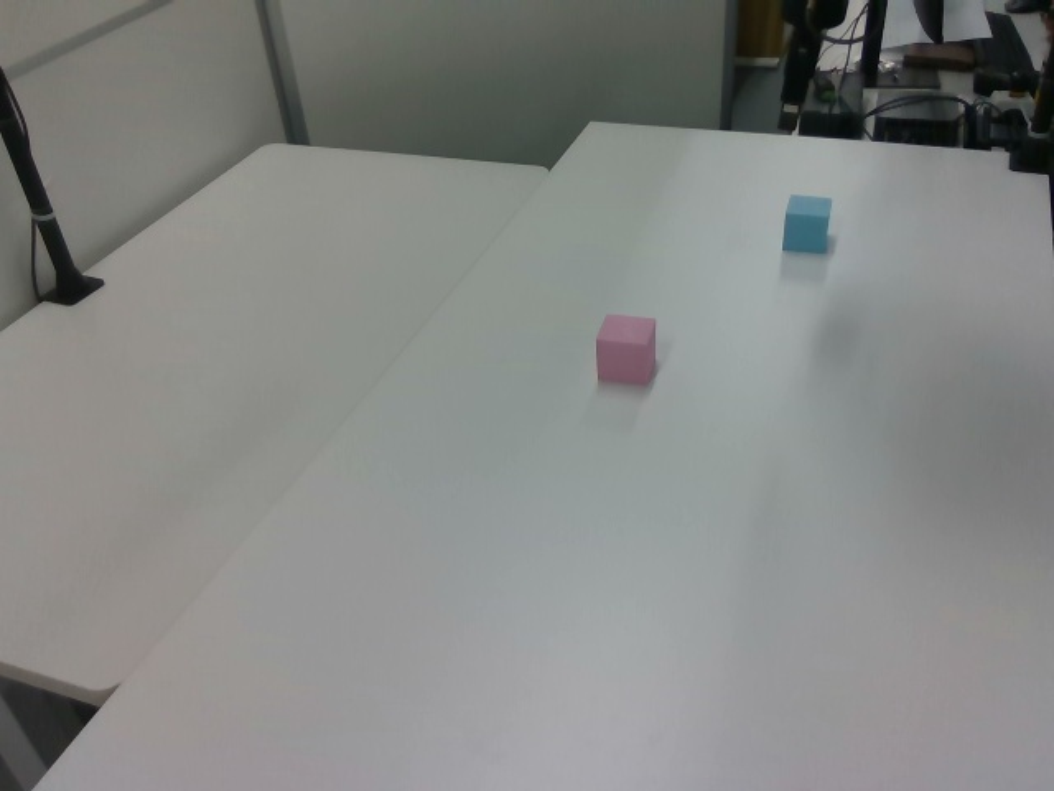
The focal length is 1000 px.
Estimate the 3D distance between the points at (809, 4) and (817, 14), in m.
0.01
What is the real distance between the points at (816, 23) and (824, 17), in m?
0.01
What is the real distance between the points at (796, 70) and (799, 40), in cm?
3.4
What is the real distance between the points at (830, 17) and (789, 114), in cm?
11.3
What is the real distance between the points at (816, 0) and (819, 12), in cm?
1.4
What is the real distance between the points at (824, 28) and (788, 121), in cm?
10.8
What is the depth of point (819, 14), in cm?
110.3
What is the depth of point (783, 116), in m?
1.18
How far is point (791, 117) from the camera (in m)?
1.17
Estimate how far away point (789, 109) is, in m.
1.17
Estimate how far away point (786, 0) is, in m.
1.12
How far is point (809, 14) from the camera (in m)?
1.10
